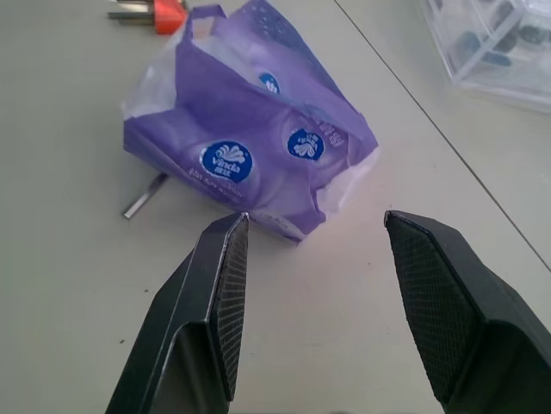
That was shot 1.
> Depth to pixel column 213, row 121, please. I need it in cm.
16.8 centimeters
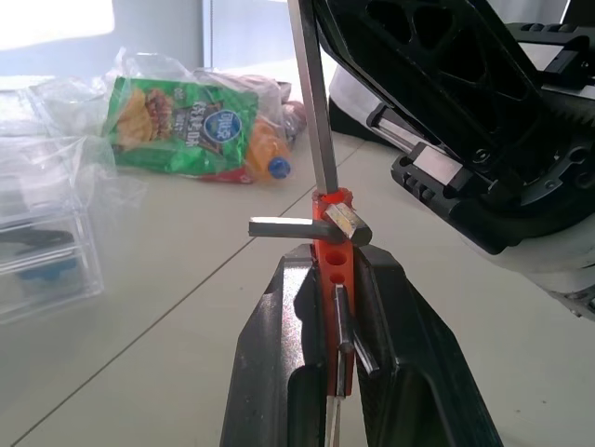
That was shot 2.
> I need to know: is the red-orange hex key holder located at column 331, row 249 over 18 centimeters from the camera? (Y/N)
N
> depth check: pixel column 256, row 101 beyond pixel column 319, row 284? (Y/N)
Y
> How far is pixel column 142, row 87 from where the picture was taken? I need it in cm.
49.3 centimeters
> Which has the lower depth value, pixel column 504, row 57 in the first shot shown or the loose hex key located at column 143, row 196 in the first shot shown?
the loose hex key located at column 143, row 196 in the first shot shown
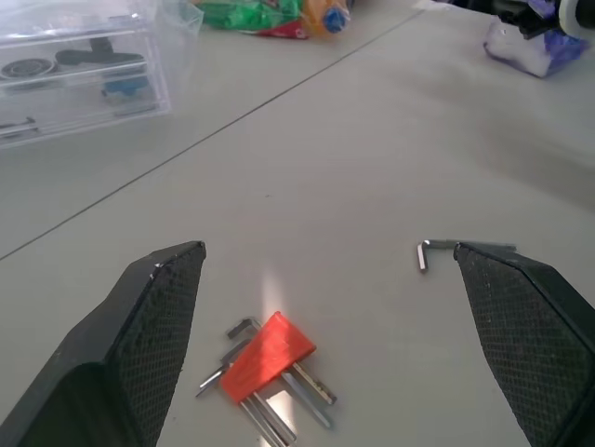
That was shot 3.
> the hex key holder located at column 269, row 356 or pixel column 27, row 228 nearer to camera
the hex key holder located at column 269, row 356
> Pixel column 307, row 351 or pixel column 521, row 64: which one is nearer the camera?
pixel column 307, row 351
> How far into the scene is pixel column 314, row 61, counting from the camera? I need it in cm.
43.8 centimeters
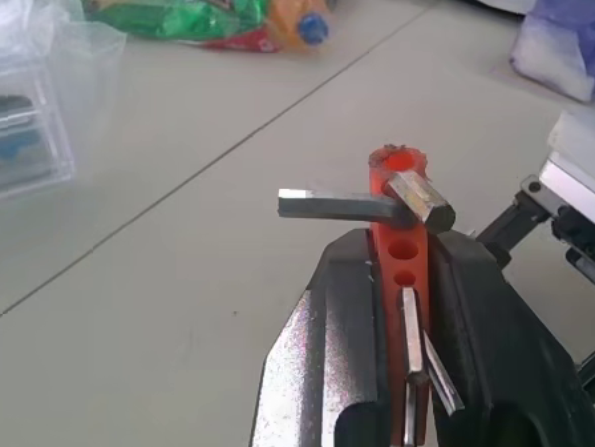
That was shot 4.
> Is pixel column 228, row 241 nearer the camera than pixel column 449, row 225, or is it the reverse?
pixel column 449, row 225
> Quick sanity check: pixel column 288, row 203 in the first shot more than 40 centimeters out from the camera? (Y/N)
N
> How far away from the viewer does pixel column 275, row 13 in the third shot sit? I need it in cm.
47.2 centimeters
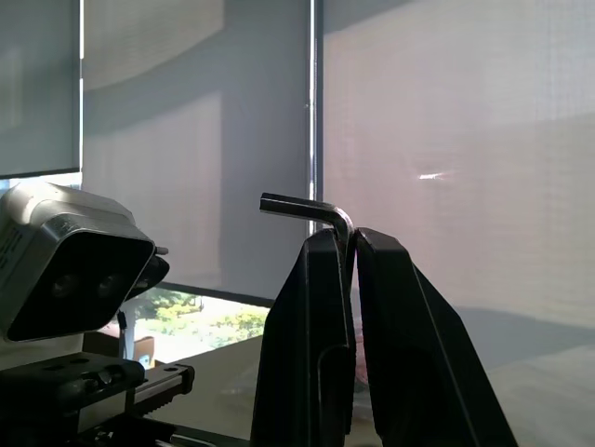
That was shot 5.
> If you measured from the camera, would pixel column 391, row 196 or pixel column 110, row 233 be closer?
pixel column 110, row 233
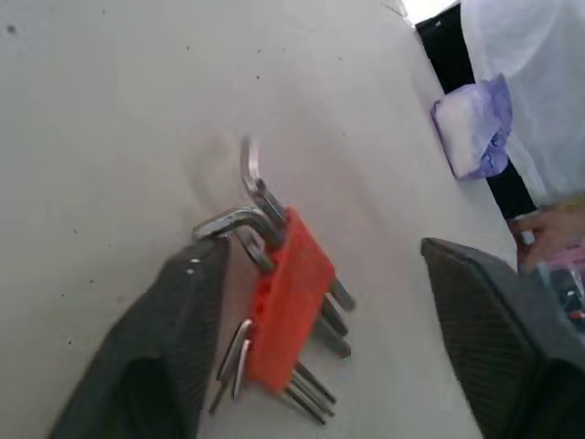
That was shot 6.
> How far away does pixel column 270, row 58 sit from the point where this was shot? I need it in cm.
16.1 centimeters
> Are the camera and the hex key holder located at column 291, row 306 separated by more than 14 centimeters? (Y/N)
N
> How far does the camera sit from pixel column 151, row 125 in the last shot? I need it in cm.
10.0 centimeters
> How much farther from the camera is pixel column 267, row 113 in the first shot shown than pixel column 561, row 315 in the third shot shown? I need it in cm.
9.8 centimeters
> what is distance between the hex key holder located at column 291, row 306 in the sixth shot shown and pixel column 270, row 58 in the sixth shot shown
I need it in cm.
11.3 centimeters
